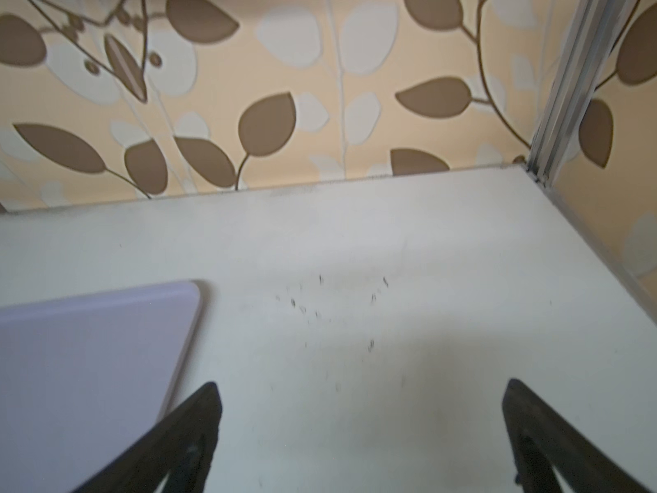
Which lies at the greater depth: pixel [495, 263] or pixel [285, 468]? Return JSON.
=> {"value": "pixel [495, 263]"}
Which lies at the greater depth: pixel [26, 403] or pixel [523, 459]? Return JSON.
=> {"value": "pixel [26, 403]"}
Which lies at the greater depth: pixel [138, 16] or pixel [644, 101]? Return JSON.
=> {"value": "pixel [138, 16]"}
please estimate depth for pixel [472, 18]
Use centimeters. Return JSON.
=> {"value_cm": 32.9}
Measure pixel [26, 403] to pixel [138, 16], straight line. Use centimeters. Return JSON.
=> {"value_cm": 40.7}
